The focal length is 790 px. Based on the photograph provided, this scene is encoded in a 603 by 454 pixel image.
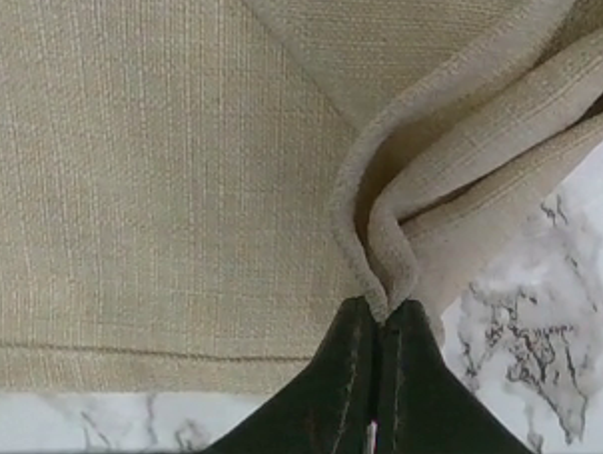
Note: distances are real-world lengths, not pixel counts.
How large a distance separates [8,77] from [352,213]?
0.070 meters

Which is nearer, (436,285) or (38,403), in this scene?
(436,285)

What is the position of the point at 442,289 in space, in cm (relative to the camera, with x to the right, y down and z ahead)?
(3.0, 1.3, 16.5)

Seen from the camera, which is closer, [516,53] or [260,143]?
[516,53]

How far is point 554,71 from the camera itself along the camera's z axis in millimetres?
132

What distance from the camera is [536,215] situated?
6.62 inches

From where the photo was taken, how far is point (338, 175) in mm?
162

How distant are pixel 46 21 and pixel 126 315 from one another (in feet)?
0.219

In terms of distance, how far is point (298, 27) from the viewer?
0.478ft

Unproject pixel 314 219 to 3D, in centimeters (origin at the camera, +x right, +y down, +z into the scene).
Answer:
(0.3, -0.2, 17.0)

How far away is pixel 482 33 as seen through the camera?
14.0cm

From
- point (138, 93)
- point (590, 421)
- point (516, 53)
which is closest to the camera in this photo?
point (516, 53)

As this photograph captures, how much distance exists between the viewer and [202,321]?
183mm

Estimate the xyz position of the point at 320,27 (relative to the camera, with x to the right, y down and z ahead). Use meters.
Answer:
(0.004, -0.037, 0.145)

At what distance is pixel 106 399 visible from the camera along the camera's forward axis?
0.196 metres

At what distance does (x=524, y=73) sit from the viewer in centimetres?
13.7

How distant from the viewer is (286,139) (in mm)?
160

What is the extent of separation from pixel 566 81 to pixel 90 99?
0.090 meters

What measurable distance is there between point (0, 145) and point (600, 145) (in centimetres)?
12.2

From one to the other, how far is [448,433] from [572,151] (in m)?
0.078

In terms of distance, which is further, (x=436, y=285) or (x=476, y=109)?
(x=436, y=285)

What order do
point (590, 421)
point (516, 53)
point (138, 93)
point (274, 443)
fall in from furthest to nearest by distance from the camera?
1. point (590, 421)
2. point (138, 93)
3. point (516, 53)
4. point (274, 443)

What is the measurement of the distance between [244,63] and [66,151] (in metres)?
0.040
